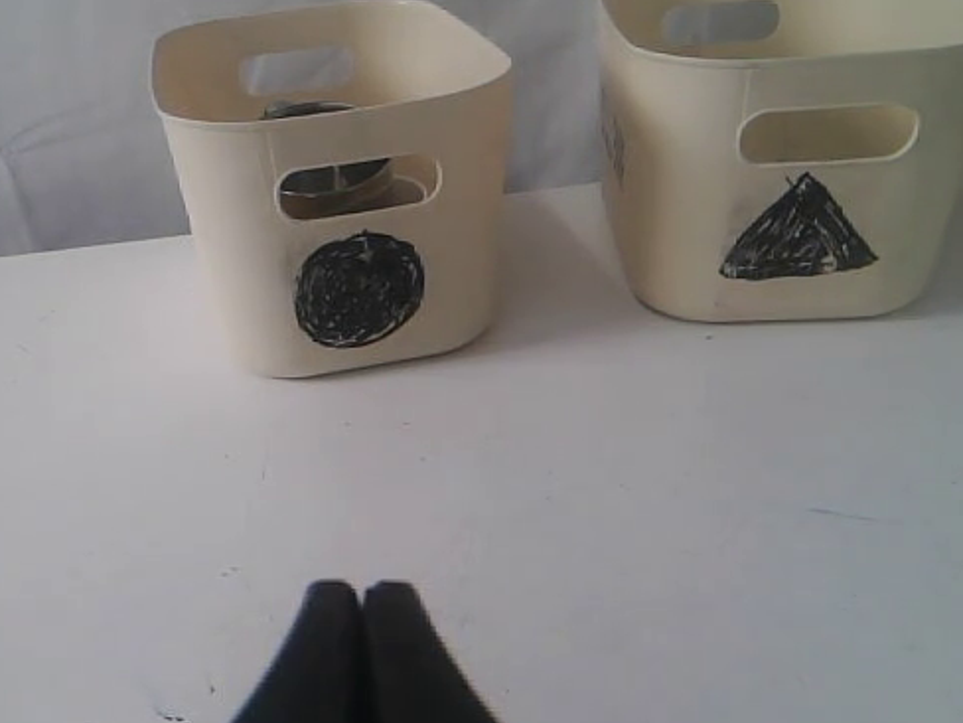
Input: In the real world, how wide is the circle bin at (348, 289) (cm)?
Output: approx. 15.8 centimetres
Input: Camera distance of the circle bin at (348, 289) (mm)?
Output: approx. 489 millimetres
